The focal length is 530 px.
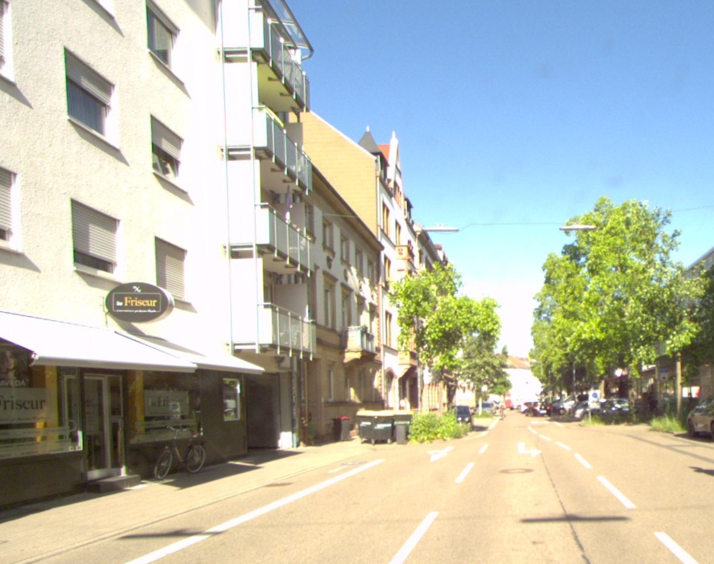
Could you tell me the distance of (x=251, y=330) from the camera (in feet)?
53.7

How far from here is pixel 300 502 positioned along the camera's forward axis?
977 cm

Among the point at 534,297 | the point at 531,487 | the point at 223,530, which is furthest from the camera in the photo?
the point at 534,297

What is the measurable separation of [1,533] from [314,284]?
1549 centimetres

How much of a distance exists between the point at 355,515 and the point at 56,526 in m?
4.49

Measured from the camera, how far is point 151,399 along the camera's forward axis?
44.1ft

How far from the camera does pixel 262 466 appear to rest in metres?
15.6

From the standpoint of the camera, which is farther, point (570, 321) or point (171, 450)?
point (570, 321)

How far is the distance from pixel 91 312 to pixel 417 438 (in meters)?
12.9

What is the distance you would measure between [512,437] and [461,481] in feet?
41.4

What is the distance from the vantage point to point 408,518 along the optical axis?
7.42 meters

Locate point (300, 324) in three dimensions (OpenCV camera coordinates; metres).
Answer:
(-1.59, 1.38, 18.02)

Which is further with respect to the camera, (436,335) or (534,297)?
(534,297)

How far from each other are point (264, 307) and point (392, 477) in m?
8.85

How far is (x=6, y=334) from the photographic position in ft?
31.4

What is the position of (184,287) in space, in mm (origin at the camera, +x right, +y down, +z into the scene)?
(-4001, 282, 15324)

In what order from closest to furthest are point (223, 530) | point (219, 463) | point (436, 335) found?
point (223, 530) → point (219, 463) → point (436, 335)

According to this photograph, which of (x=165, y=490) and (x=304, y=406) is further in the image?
(x=304, y=406)

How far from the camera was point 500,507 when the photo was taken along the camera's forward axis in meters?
7.48

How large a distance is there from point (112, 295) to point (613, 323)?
90.1ft

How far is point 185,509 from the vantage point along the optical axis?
32.8ft

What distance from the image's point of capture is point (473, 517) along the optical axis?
6.98 metres

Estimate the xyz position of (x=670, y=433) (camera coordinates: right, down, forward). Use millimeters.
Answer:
(13317, 6118, 19516)
